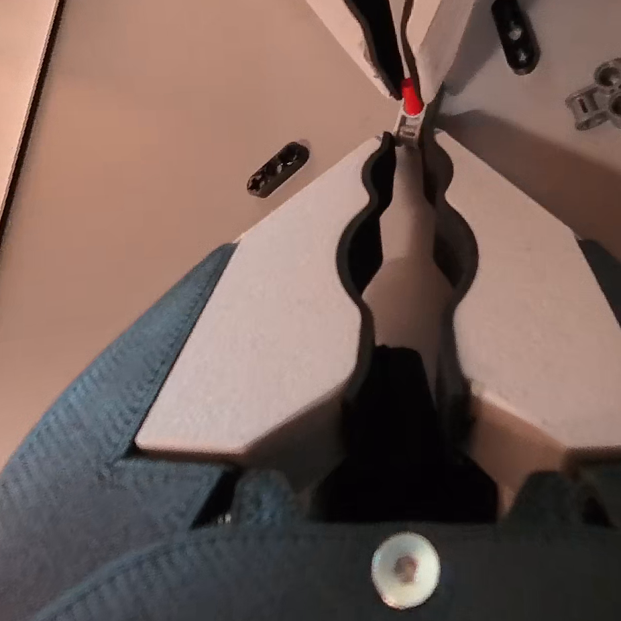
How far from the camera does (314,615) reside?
0.054m

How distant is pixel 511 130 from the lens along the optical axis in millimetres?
130

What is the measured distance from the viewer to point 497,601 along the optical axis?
51mm

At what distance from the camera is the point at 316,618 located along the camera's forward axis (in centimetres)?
5.4

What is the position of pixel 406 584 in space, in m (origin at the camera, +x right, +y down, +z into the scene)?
(0.010, 0.026, 0.060)

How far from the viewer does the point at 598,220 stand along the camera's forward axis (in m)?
0.118

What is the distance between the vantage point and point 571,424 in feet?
0.213

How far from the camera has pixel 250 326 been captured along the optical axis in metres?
0.084

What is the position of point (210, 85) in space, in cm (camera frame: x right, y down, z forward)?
(-3.6, -8.3, 19.3)

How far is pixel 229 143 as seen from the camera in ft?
0.612

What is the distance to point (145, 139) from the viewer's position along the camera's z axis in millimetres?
211

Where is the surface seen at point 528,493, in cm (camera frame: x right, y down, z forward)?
(2.4, 1.9, 6.0)
